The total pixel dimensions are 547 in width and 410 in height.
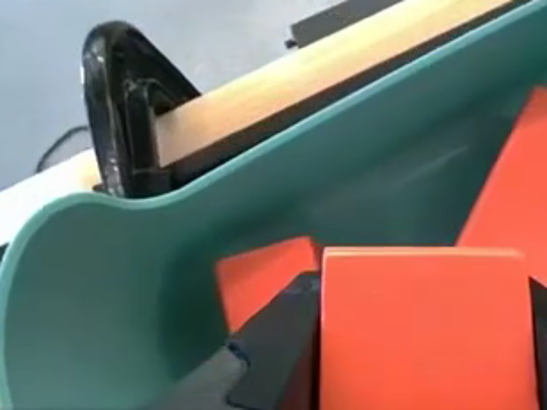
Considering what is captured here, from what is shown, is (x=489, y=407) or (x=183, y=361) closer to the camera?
(x=489, y=407)

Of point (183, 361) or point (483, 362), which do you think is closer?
point (483, 362)

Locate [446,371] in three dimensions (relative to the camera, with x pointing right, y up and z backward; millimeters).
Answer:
(24, -23, -77)

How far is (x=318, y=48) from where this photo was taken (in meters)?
0.208

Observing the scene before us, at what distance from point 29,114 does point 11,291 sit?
1.194m

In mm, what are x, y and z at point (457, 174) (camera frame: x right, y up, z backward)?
(61, 10, -184)

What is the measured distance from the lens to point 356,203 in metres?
0.189

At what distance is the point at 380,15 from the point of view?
204 millimetres

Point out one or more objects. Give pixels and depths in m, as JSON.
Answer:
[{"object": "red block", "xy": [427, 304], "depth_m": 0.082}]

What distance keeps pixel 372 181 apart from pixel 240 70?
993 millimetres

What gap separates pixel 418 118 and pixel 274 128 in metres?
0.054

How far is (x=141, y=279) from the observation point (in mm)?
170

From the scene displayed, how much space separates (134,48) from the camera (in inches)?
7.87

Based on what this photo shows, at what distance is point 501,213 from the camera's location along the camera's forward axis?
15.3 centimetres

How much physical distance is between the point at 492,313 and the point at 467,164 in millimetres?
113

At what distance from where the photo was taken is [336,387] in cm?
8.0

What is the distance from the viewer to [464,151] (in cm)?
18.4

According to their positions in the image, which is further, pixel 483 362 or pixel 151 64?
pixel 151 64
